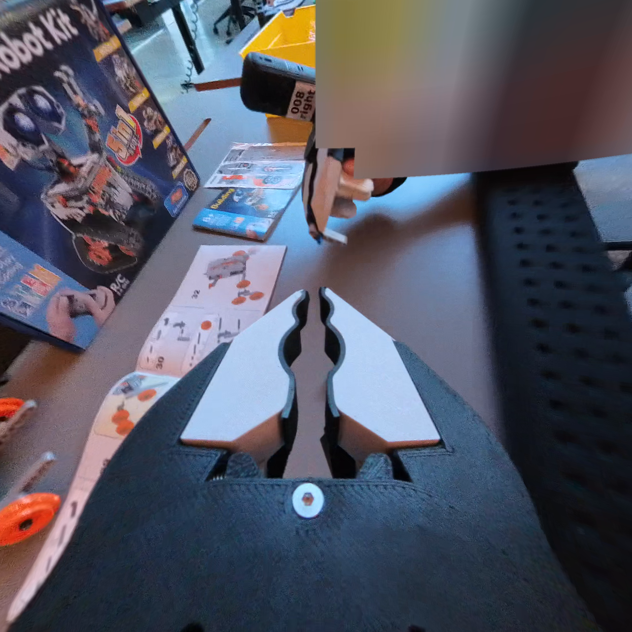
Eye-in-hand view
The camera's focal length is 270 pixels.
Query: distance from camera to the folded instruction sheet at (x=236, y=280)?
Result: 32.1 centimetres from the camera.
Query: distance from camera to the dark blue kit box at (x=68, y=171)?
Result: 26.7 centimetres from the camera.
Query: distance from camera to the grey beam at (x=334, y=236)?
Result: 24.7 centimetres from the camera.
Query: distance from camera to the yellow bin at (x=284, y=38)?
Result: 55.9 centimetres from the camera.
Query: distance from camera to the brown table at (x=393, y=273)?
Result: 28.9 centimetres from the camera.
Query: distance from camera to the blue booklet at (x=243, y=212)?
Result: 38.4 centimetres from the camera.
